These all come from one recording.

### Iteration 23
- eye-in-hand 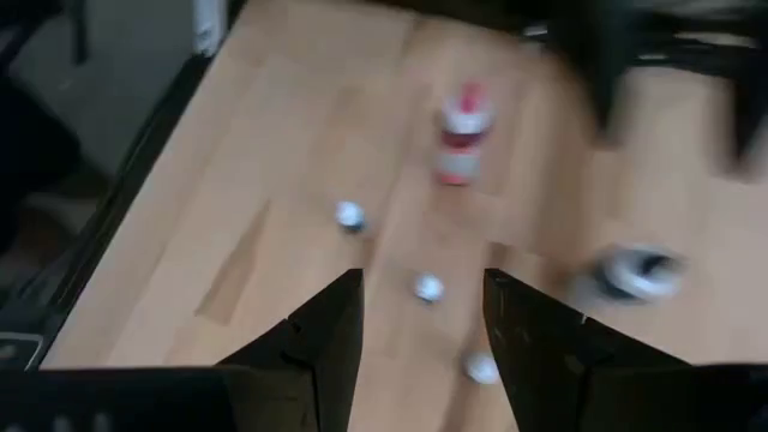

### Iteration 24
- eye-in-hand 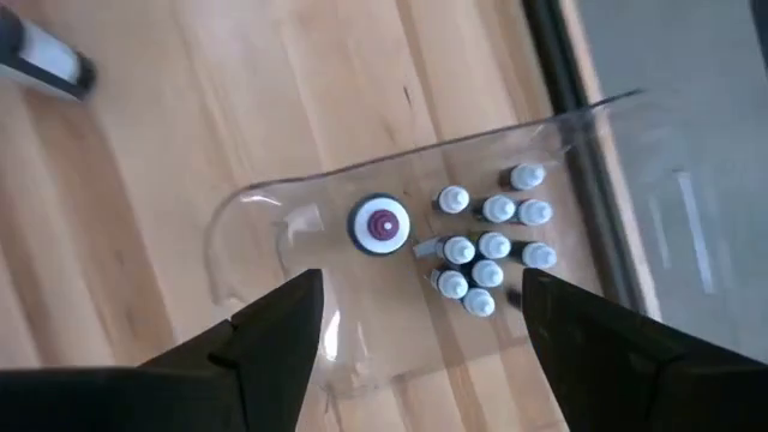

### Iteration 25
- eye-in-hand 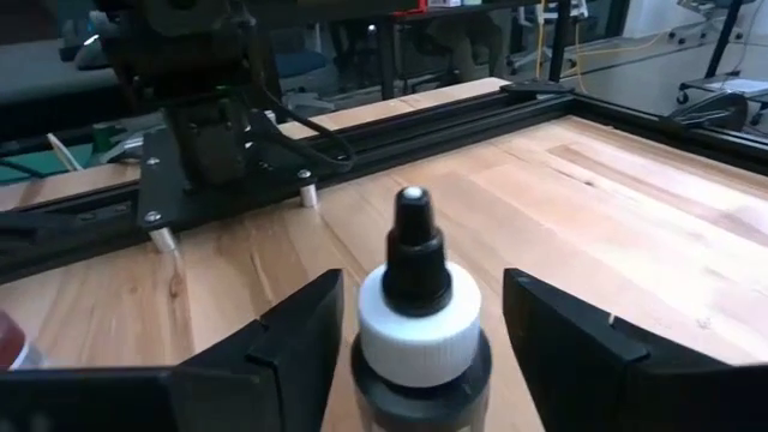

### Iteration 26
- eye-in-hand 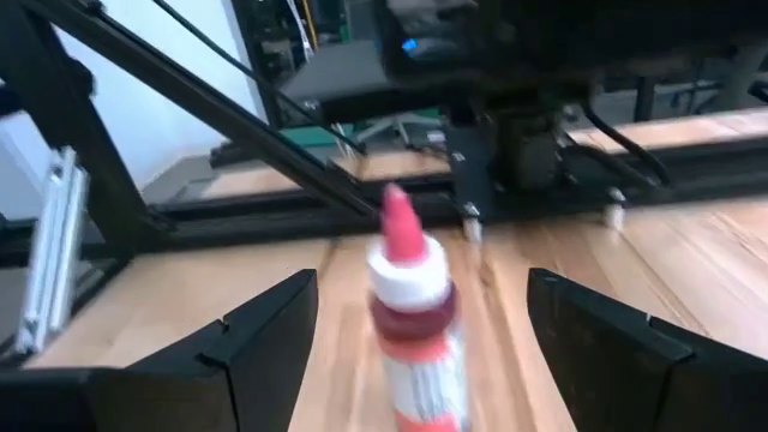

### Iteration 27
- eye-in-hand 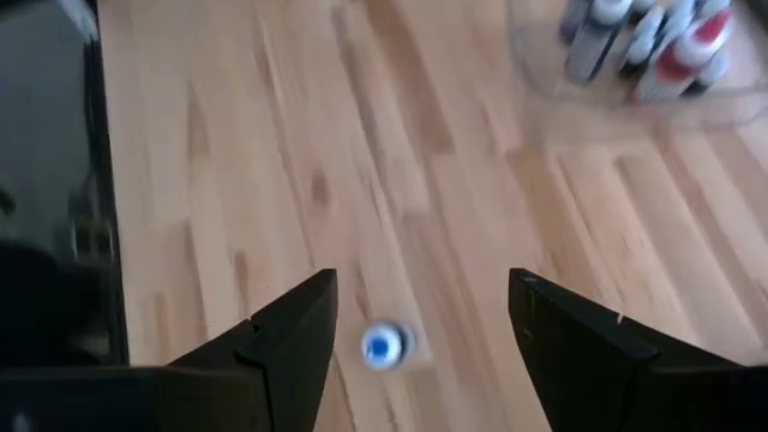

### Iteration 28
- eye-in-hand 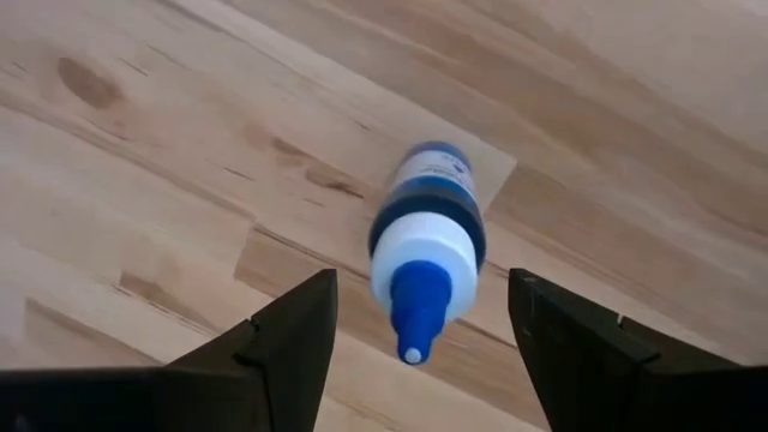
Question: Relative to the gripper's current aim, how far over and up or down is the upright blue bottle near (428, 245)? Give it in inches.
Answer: Left: 0.1 inches / up: 0.6 inches

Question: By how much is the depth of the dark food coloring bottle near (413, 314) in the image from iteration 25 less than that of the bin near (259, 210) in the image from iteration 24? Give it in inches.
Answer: 7.6 inches

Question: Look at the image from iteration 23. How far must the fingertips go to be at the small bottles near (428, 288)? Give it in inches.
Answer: 6.8 inches

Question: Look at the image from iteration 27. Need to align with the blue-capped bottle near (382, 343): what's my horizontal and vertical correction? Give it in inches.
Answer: Left: 0.7 inches / down: 5.0 inches

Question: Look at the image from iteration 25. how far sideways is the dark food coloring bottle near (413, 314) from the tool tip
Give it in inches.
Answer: Left: 0.2 inches

